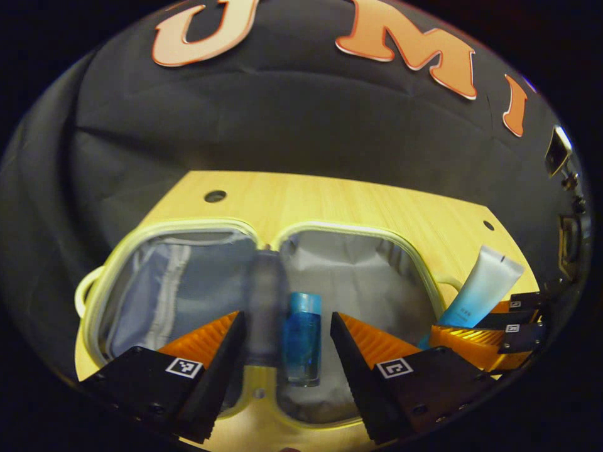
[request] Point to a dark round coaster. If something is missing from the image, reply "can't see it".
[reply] can't see it
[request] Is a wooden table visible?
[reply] yes
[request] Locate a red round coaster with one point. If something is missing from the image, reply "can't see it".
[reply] can't see it
